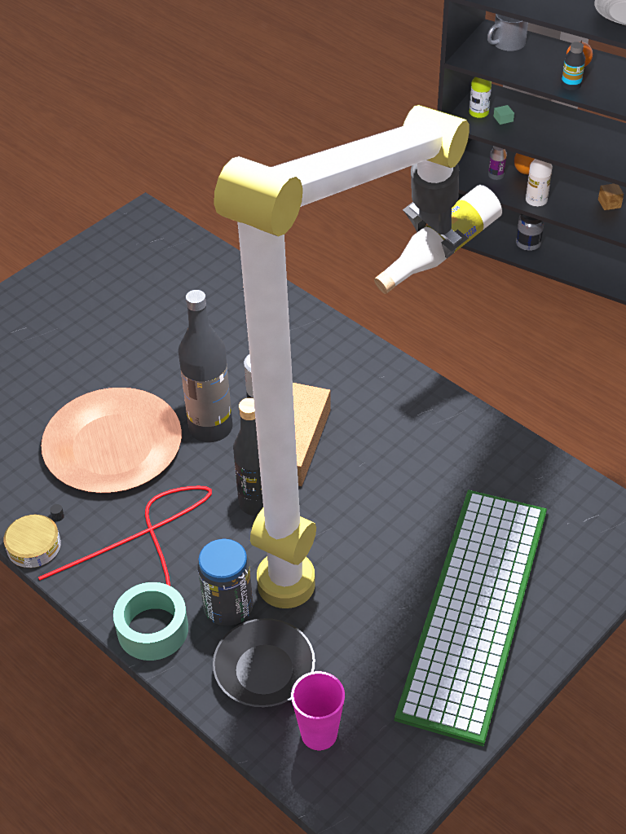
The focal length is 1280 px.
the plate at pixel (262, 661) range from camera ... 6.2 ft
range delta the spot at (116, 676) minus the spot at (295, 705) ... 3.2 ft
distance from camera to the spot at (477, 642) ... 6.2 ft
